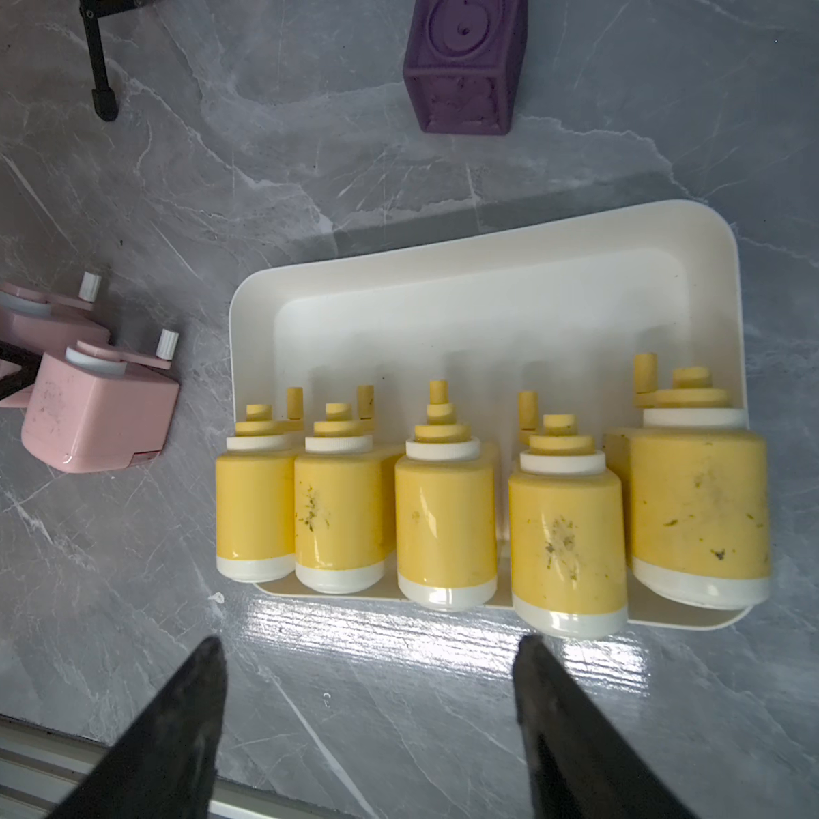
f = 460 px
the white storage box at [475, 284] left-right relation to gripper: Right.
TCP advance needed to reach the white storage box at [475, 284]: 9 in.
